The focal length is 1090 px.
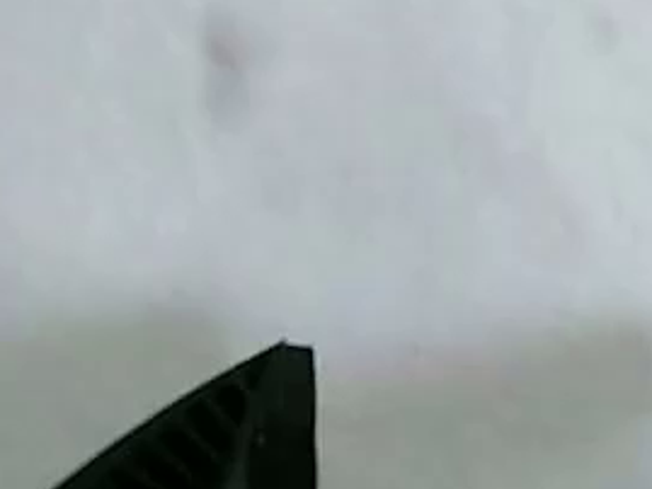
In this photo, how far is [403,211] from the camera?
0.503ft

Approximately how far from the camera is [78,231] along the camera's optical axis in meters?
0.157

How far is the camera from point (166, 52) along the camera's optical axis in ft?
0.518

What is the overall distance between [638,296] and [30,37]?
9.4cm

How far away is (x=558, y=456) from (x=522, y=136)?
4.5cm

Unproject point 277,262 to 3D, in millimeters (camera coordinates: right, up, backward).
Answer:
(-7, -3, -154)

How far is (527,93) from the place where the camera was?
0.153 m

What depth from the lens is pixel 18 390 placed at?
15.6 centimetres

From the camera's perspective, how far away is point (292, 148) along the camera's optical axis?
0.155m

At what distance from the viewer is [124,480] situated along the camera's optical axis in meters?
0.105

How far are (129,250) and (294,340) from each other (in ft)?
0.088

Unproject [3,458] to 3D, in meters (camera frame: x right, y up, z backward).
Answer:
(-0.045, -0.030, -0.155)

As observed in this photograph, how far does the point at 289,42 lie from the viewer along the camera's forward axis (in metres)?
0.157

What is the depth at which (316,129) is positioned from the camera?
15.5 cm

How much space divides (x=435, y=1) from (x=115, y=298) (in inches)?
2.45

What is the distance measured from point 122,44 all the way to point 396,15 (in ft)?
0.130

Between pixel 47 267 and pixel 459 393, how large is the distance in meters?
0.061

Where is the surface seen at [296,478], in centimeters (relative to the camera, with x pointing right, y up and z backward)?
(-0.3, -2.7, -12.5)
